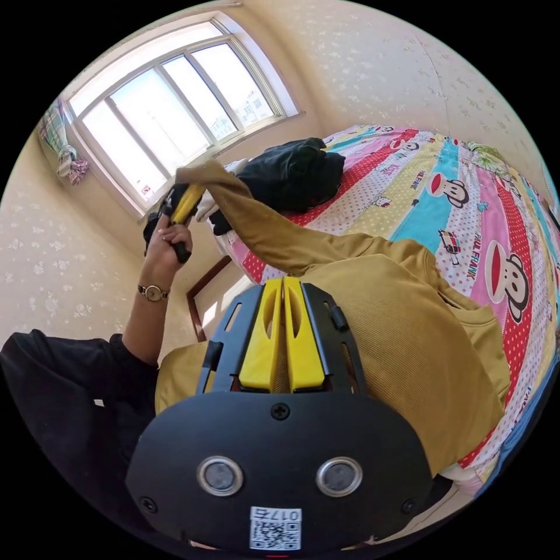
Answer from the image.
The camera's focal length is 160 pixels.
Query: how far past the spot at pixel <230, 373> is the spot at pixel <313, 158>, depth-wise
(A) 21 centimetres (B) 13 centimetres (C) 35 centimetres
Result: C
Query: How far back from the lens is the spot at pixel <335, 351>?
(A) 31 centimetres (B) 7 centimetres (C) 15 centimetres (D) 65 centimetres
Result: B
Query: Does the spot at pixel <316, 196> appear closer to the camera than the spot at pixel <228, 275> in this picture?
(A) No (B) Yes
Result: B
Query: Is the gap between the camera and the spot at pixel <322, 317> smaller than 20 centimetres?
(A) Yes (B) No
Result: A
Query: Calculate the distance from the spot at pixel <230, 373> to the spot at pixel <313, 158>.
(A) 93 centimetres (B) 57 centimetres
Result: B
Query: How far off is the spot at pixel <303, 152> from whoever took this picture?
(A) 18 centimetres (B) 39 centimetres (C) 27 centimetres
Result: B
